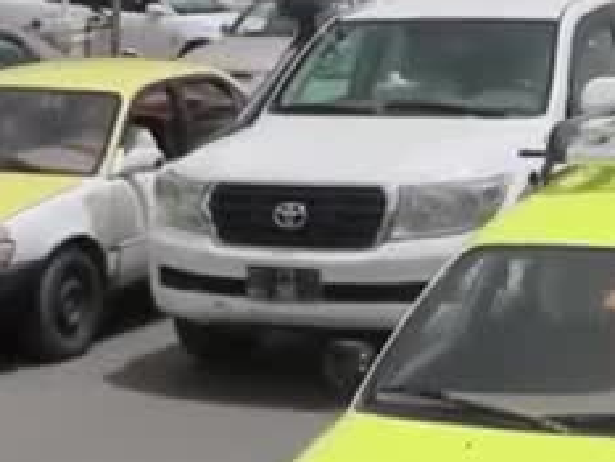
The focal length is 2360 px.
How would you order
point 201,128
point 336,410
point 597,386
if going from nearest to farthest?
point 597,386 → point 336,410 → point 201,128

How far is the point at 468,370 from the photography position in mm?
6545

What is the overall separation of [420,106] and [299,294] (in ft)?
5.13

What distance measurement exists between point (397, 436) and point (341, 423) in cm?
25

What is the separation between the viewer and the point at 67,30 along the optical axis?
27816 mm

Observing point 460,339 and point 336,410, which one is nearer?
point 460,339

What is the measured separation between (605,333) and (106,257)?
605cm

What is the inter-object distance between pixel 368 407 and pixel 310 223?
14.5ft

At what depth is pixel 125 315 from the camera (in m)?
13.3

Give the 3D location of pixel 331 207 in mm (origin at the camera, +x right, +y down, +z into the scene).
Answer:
(110, -110, 10890)

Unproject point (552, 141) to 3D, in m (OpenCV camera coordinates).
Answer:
(0.83, -0.30, 8.00)

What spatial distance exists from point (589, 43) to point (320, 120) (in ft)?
5.21

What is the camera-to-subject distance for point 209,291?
1106 centimetres

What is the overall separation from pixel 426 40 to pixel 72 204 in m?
2.07

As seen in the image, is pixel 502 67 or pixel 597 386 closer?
pixel 597 386

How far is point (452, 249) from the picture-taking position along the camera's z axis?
1079cm

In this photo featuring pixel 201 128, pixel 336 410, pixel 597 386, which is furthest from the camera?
pixel 201 128

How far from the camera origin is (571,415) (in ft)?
20.6

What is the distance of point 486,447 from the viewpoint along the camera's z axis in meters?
6.13

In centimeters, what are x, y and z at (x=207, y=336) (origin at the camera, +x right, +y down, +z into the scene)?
(-49, 52, 1165)

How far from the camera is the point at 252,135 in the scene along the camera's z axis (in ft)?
38.6

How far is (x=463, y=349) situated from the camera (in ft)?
21.7

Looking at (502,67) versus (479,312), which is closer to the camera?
(479,312)
